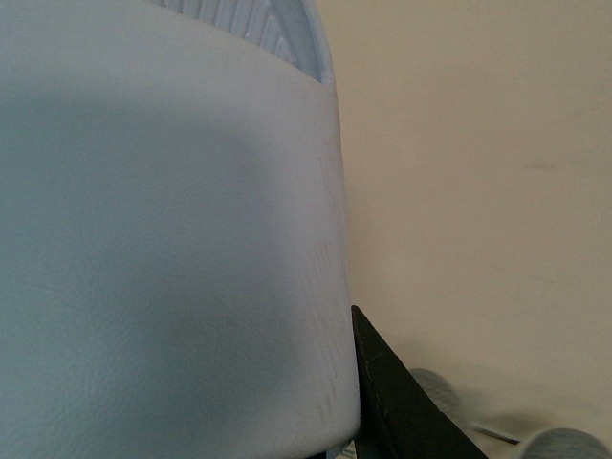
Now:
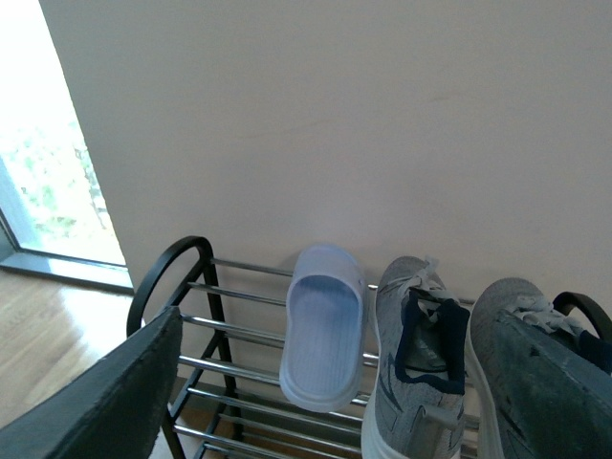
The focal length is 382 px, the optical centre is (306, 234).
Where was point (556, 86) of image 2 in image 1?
out of view
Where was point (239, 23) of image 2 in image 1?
out of view
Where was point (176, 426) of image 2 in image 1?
out of view
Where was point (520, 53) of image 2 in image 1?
out of view
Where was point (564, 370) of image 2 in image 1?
on the gripper
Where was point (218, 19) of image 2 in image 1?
out of view
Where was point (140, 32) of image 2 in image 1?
out of view
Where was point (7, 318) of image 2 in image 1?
out of view
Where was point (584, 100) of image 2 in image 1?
out of view
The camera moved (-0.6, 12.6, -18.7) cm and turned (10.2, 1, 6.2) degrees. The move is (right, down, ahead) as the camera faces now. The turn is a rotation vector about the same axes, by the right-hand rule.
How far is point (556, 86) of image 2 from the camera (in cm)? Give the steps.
In image 1: out of view, so can't triangulate
Depth by eye: about 38.5 cm
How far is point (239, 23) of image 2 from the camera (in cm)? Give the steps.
In image 1: out of view, so can't triangulate
Depth by eye: about 42.3 cm
